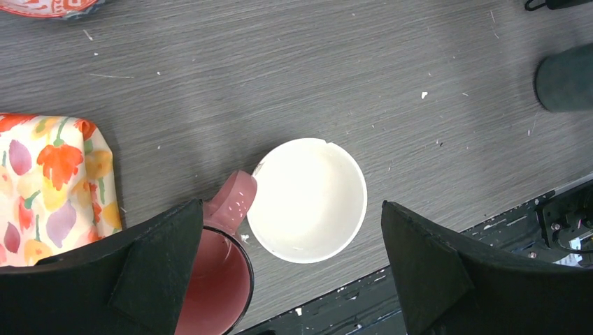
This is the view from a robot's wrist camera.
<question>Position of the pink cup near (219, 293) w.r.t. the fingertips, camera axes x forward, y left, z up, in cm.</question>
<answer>(9.7, 6.1, -8.4)</answer>
